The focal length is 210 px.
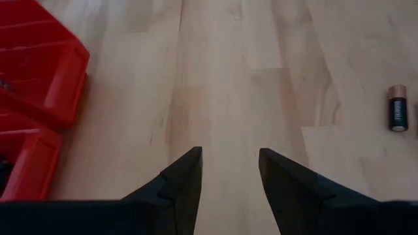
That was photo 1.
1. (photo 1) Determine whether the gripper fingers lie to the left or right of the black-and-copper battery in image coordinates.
Left
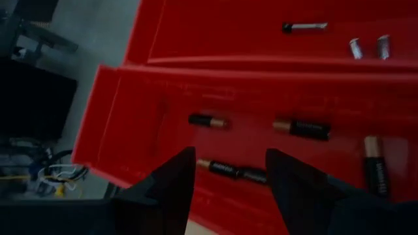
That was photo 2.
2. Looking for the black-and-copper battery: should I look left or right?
Right
